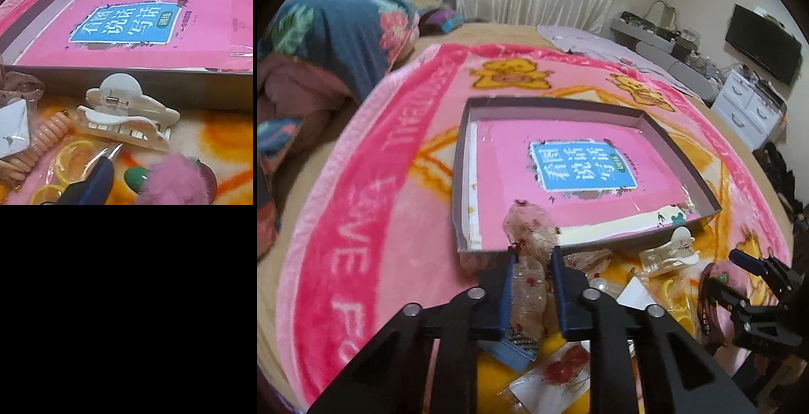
Q: Guess how far the pink pom-pom clip at (176, 197) is from the lens. I need it in centimeters.
A: I'd say 9.2 centimeters.
Q: Give me the range from the camera to pixel (49, 89). I need it in centimeters.
A: 21.4 centimeters, roughly.
Q: Between pixel (206, 123) and pixel (34, 0), which is nearer the lens?
A: That would be pixel (206, 123).
Q: Depth reading at pixel (194, 87)? I need it in centimeters.
A: Depth: 15.1 centimeters.
Q: Please report the distance between the lens and pixel (212, 158). I need it in centimeters.
A: I'd say 14.1 centimeters.
Q: Is pixel (14, 190) out past 33 centimeters from the camera? (yes/no)
A: No.
